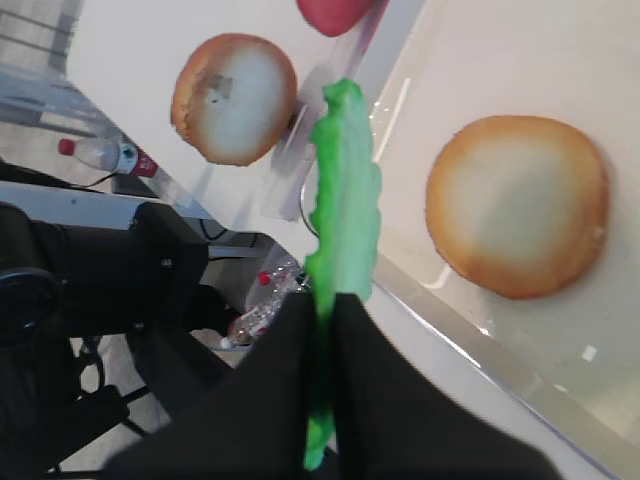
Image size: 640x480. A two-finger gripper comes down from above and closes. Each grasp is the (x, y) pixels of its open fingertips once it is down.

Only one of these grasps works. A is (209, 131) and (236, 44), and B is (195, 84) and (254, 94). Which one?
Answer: B

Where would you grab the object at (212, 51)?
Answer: [[196, 154], [245, 30]]

